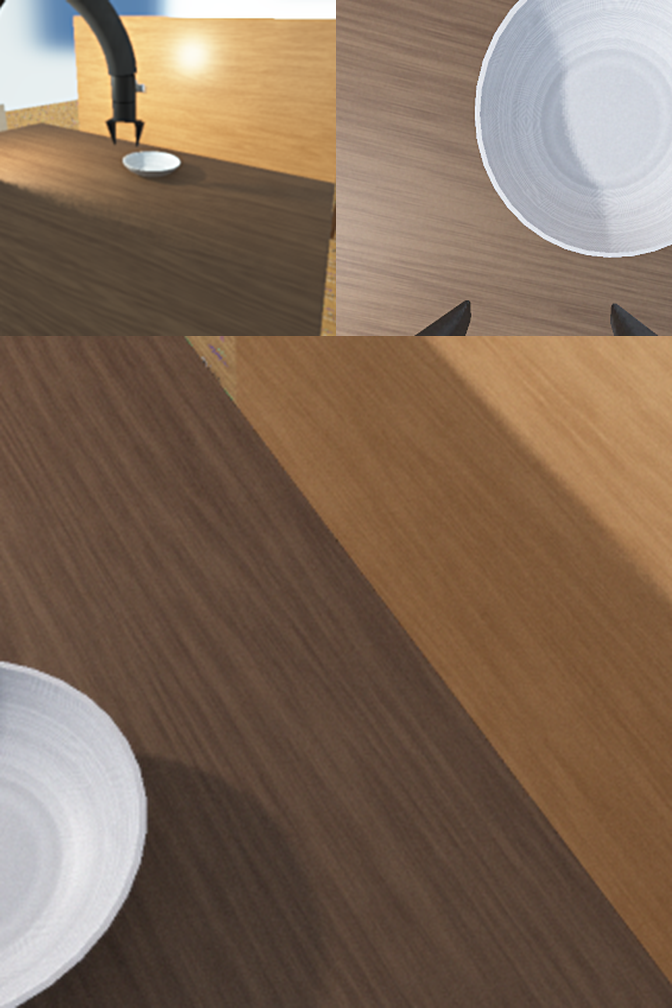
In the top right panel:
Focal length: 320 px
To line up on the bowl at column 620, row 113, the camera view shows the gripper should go up.
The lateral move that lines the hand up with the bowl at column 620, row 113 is 5.4cm to the right.
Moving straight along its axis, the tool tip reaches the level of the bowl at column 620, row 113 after 10.5cm.
